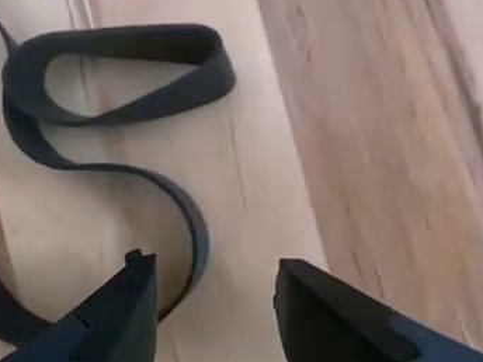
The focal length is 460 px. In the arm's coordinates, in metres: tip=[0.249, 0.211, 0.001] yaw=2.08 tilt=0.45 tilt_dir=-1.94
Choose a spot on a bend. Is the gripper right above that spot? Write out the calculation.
Bend: at (200, 250)
Spot straight below the gripper: (231, 262)
Error right in the image ≈ -0.007 m
Error up in the image ≈ 0.003 m
Image right, in the arm's axes = (cos(yaw), sin(yaw)) = (cos(2.08), sin(2.08)) = (-0.487, 0.873)
Image up, in the arm's axes = (-sin(yaw), cos(yaw)) = (-0.873, -0.487)
Move = error right · image right + error up · image up = -0.007 · (-0.487, 0.873) + 0.003 · (-0.873, -0.487) = (0.001, -0.008) m
Target = tip + move = (0.249, 0.211) + (0.001, -0.008) = (0.250, 0.203) m
Distance to move = √(0.001² + (-0.008)²) = 0.008 m
Lined up (within 0.02 m)? 0.008 < 0.02, so yes
